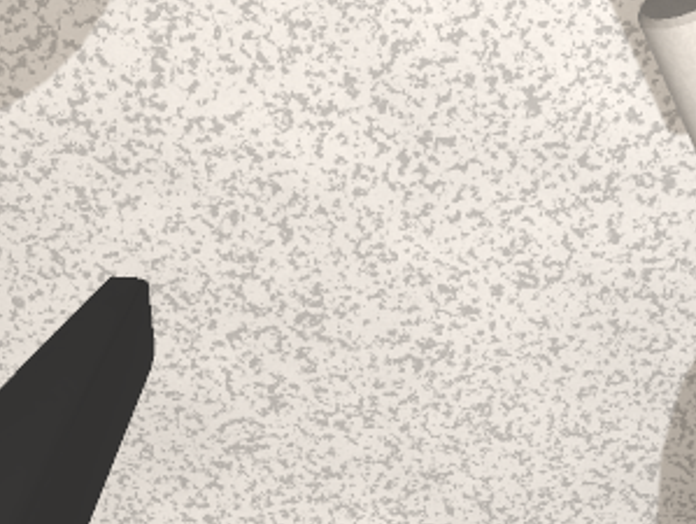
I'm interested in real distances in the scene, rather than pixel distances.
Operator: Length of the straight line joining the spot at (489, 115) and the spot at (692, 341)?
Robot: 2.7 inches.
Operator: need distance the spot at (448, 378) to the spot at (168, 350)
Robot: 2.3 inches.
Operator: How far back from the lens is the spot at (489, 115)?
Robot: 8.0 inches.
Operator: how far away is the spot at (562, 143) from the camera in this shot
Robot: 8.1 inches.
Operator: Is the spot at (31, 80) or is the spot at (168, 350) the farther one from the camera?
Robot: The spot at (168, 350).
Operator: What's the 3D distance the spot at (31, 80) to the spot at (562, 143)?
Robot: 3.9 inches.
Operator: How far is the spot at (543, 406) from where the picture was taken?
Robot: 9.5 inches.
